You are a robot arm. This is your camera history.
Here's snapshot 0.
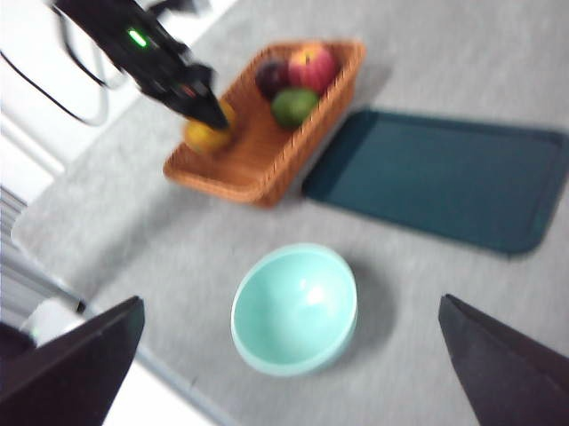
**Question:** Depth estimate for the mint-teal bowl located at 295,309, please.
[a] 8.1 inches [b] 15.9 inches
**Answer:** b

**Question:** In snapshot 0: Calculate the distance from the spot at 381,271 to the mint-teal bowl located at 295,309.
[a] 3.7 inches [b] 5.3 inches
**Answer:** a

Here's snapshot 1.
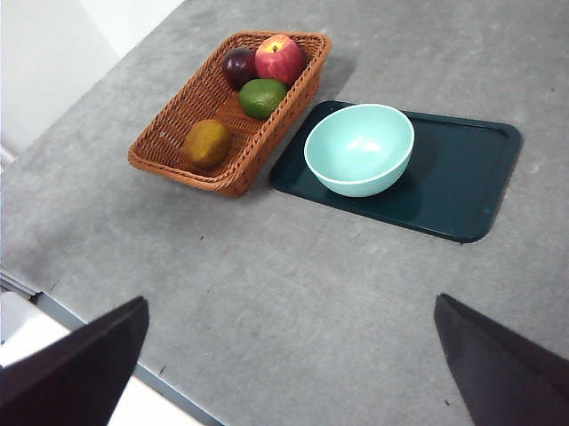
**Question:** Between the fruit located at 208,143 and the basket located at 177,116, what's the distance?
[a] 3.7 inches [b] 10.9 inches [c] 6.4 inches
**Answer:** a

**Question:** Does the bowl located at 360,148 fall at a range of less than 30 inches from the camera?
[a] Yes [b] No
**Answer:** a

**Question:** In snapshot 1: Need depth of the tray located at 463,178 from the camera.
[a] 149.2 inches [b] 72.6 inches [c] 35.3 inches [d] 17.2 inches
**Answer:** d

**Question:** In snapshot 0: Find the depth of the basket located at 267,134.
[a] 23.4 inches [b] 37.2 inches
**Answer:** a

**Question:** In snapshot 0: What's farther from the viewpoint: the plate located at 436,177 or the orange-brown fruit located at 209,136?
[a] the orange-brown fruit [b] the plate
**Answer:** a

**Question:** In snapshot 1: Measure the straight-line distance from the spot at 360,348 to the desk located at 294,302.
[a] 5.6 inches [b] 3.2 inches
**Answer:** b

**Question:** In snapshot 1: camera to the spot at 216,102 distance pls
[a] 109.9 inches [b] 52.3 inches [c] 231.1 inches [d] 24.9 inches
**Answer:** d

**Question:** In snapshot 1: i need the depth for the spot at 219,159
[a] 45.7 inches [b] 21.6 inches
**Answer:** b

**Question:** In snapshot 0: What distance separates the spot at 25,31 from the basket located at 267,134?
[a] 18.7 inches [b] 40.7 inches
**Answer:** b

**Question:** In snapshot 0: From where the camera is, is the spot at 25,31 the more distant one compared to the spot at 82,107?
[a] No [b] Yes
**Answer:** a

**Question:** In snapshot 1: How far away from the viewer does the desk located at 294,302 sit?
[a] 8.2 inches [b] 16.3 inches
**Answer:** b

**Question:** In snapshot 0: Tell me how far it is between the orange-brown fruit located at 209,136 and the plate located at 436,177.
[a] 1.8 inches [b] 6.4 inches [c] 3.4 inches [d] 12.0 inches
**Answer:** d

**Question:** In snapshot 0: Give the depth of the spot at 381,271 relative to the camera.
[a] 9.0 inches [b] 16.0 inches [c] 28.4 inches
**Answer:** b

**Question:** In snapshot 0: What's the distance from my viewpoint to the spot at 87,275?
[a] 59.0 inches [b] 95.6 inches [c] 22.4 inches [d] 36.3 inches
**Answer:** c

